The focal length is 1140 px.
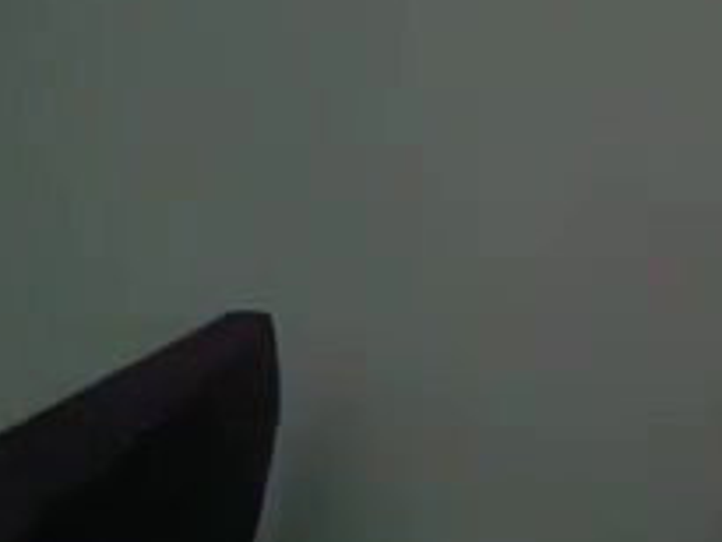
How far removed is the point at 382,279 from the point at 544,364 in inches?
0.84

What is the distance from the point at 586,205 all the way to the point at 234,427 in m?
0.049

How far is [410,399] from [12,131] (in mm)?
67

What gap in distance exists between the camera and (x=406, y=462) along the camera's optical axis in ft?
0.389

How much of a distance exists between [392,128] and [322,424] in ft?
0.122

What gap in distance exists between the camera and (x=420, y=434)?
0.119 meters

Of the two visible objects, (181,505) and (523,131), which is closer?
(181,505)

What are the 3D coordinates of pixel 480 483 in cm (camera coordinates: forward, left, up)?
(11.5, -1.2, -2.1)

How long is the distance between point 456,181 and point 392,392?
0.026 metres

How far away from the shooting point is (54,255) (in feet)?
0.468

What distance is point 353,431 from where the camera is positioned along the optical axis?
0.122 meters

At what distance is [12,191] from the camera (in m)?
0.149

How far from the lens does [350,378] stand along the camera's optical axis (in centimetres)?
12.5

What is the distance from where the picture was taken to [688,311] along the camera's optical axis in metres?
0.117

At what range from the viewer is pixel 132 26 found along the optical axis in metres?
0.157

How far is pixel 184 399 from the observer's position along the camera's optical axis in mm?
90

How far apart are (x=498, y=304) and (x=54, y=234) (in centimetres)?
5.6

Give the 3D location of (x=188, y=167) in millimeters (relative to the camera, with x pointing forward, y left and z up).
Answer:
(143, 20, 13)

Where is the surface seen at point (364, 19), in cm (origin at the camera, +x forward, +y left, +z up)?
(14.7, -0.1, 3.3)
